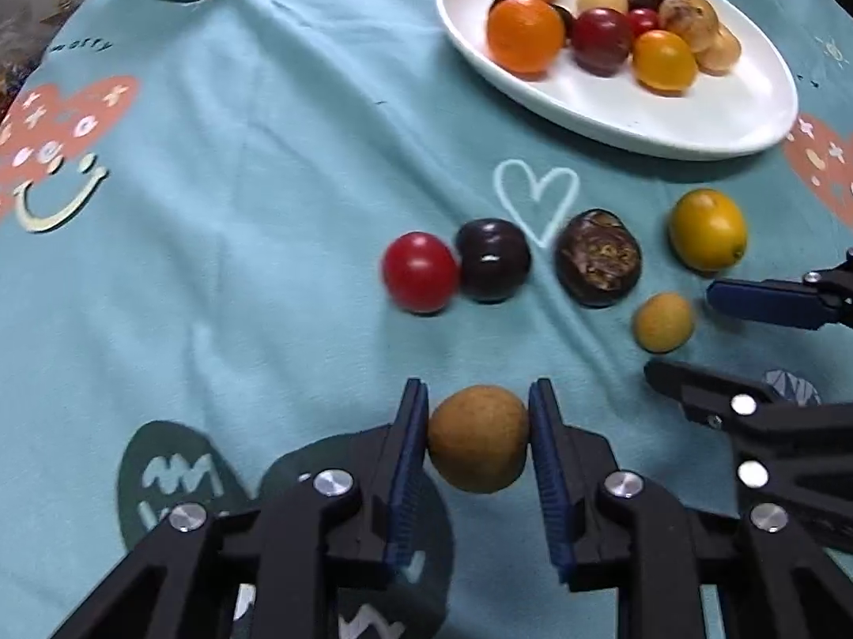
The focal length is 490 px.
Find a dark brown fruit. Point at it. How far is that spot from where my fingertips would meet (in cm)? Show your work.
Where the fingertips would meet: pixel (475, 394), depth ~ 13.1 cm
Dark brown fruit: pixel (596, 249), depth ~ 20.3 cm
Ahead = object depth - fingertip depth = 20.3 - 13.1 = 7.2 cm
Right of the fingertips ~ 5.1 cm
Down from the fingertips ~ -4.2 cm
Distance = sqrt(ahead**2 + right**2 + down**2) = sqrt(7.2**2 + 5.1**2 + (-4.2)**2) = 9.8 cm
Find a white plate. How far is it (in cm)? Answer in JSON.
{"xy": [745, 110], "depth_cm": 28.1}
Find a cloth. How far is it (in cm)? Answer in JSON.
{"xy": [122, 360], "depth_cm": 17.0}
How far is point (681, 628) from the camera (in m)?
0.045
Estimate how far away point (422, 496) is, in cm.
16.3
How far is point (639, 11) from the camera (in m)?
0.287
